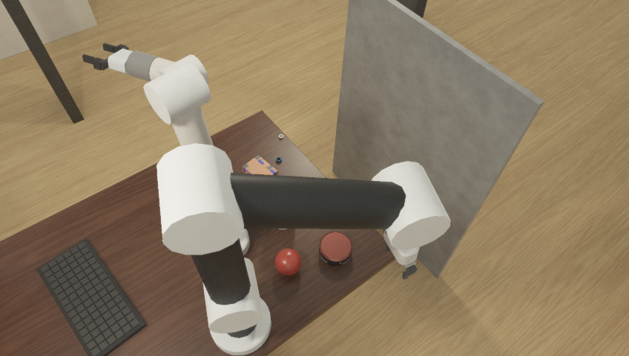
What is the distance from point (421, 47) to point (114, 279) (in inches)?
39.42

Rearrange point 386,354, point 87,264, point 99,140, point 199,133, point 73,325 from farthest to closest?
point 99,140, point 386,354, point 87,264, point 73,325, point 199,133

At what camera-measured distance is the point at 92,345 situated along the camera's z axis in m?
1.005

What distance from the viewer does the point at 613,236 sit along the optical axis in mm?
1936

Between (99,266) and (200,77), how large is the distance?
2.017 ft

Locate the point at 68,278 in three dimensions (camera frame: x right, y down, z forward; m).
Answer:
(-0.597, 0.244, 1.096)

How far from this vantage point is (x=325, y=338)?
164.7 centimetres

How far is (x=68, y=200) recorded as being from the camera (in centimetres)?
196.9

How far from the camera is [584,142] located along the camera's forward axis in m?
2.253

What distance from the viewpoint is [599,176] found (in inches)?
83.83

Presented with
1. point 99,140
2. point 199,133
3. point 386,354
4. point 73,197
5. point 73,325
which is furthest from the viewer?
point 99,140

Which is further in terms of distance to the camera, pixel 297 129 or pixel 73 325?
pixel 297 129

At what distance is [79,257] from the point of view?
1132 mm

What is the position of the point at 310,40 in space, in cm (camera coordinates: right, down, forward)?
(-2.4, -81.7, 268.0)

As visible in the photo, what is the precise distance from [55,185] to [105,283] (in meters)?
1.155

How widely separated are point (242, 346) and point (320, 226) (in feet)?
1.494

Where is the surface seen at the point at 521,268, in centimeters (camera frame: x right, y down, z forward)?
(83.9, 36.9, 183.4)

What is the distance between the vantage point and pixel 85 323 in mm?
1033

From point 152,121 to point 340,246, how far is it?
149.1cm

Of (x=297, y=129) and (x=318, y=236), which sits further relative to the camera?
(x=297, y=129)

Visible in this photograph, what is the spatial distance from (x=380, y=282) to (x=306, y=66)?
4.345 feet

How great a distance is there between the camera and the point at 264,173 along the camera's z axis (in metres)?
1.290

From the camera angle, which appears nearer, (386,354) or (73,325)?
(73,325)
